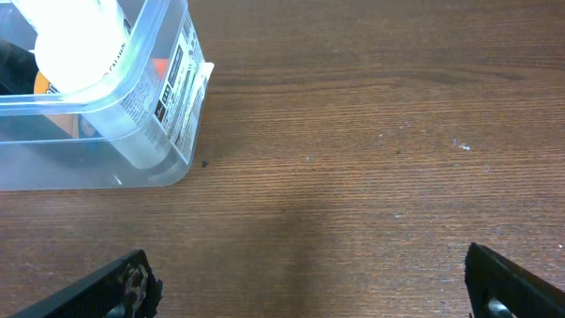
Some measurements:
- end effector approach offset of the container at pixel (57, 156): 87 mm
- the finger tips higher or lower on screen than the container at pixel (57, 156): lower
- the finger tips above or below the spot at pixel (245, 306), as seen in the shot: above
